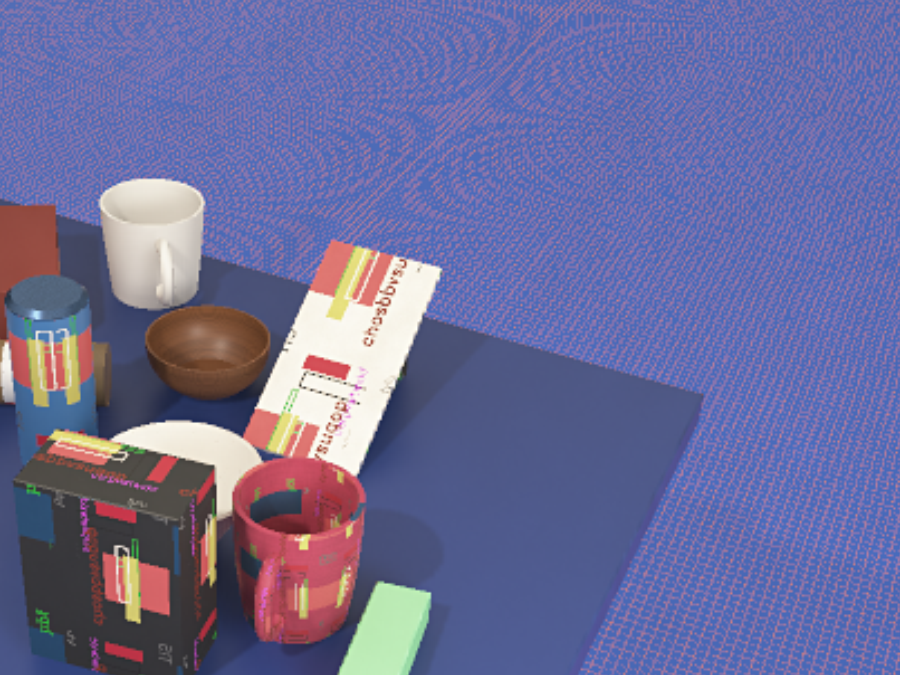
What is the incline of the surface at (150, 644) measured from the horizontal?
90 degrees
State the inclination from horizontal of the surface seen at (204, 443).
61 degrees
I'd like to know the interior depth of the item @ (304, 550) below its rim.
8.5 cm
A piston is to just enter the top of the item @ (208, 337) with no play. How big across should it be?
8.8 cm
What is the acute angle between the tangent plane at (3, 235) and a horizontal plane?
0 degrees
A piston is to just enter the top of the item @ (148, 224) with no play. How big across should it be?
7.7 cm
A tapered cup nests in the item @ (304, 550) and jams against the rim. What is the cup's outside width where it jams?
7.2 cm
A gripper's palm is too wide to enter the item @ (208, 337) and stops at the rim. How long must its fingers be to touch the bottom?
3.6 cm
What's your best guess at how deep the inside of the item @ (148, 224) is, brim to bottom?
7.2 cm
